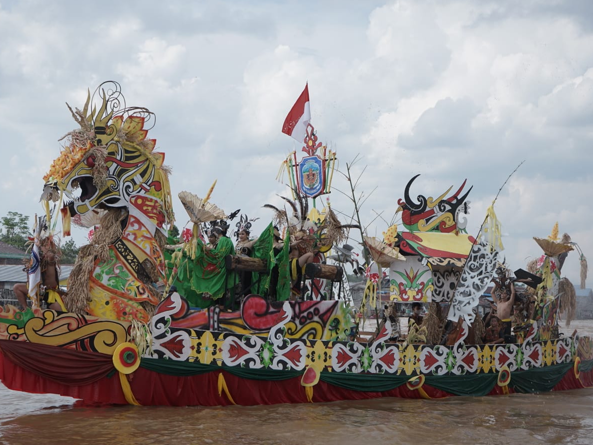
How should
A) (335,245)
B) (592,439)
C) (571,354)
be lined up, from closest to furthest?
(592,439)
(335,245)
(571,354)

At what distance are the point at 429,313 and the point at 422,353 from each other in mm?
1121

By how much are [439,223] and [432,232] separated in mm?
310

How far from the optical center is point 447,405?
10417mm

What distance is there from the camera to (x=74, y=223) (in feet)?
32.4

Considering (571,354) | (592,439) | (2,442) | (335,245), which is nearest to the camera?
(2,442)

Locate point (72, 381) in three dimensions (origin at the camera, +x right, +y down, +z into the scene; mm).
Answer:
(-2822, 2003, 8294)

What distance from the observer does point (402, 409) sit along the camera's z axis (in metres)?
9.98

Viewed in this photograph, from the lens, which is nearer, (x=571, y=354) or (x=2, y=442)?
(x=2, y=442)

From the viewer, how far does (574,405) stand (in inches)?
446

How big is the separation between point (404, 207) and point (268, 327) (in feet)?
14.3

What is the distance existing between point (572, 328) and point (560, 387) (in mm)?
33934

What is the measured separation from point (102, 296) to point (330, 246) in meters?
3.66

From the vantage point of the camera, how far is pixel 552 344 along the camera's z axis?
12547mm

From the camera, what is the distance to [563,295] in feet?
44.1

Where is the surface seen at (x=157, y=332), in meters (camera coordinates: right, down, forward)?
(-1.82, 1.43, 8.62)

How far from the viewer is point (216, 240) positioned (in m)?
10.1

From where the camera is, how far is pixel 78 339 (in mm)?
8241

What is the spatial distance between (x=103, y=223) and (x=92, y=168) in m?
0.83

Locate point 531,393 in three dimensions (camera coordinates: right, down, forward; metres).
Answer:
(4.23, 3.08, 12.06)

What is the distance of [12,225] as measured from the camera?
194 feet

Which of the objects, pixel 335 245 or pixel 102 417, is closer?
pixel 102 417

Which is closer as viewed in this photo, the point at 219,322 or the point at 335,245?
the point at 219,322
